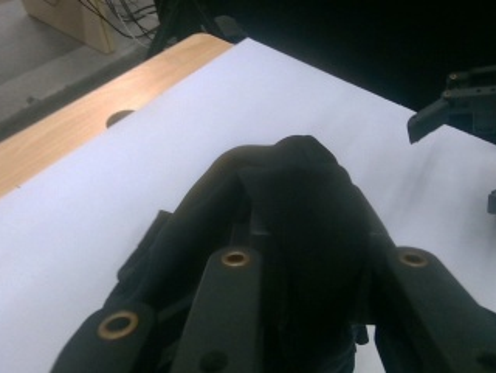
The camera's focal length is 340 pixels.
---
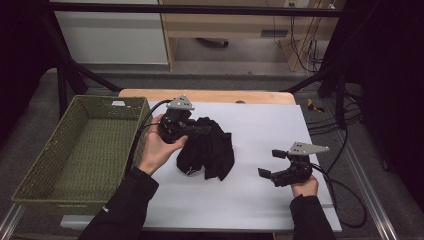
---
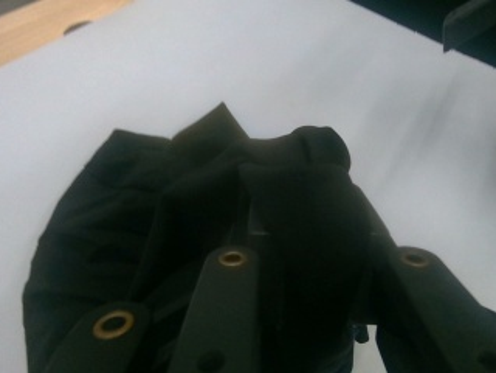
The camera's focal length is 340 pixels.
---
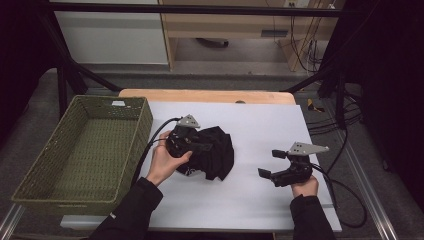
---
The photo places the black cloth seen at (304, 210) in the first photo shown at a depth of 8.5 centimeters.
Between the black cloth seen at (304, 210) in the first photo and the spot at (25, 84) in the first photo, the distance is 169.5 centimeters.
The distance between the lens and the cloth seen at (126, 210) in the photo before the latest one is 19.9 centimeters.
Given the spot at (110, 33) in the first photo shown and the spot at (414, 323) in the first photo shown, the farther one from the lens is the spot at (110, 33) in the first photo shown.
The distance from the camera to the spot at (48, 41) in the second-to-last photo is 36.3 centimeters.
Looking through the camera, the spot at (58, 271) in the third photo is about 18.6 centimeters away.
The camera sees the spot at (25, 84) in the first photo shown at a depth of 143.7 centimeters.
